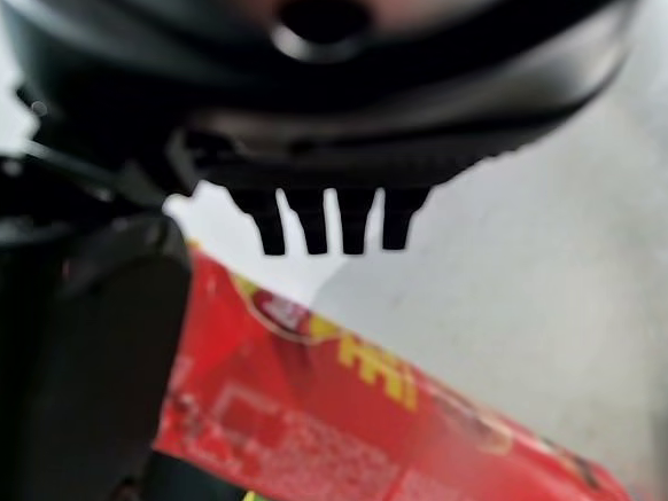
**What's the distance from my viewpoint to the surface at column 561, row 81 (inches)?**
2.2

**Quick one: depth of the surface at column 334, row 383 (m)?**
0.108

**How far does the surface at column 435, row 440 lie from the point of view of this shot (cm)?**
11.0

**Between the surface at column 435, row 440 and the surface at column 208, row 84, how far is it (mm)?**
117

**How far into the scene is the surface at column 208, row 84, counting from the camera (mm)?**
50

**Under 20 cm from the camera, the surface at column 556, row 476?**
yes

